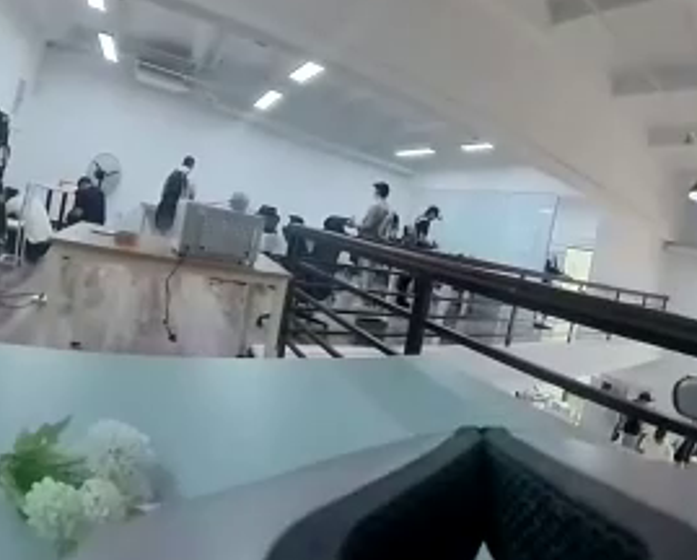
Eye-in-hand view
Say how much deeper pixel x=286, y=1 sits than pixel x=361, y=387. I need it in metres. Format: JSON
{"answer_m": 1.44}
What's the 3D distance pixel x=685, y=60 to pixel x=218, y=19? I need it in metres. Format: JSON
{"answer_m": 4.47}
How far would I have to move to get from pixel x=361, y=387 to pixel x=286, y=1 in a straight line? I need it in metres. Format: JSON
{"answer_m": 2.49}
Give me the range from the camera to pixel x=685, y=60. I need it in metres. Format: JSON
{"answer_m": 2.74}
